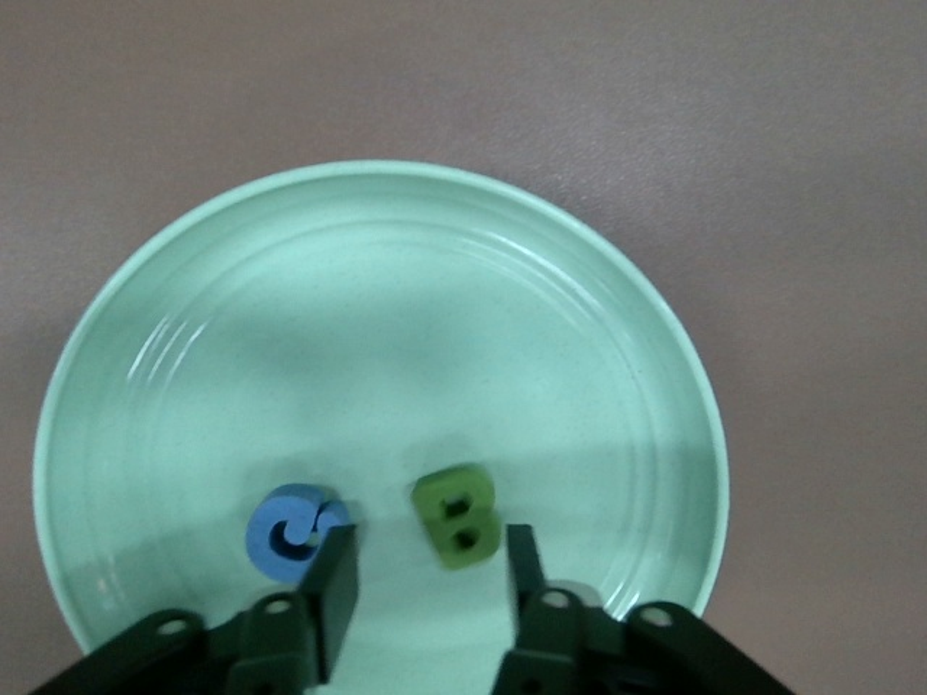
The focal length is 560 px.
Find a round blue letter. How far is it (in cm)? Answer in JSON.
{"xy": [294, 532], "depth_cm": 17.8}
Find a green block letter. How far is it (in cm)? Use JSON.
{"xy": [458, 517], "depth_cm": 17.5}
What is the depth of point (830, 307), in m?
0.17
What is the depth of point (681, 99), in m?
0.16
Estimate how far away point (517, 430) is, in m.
0.18
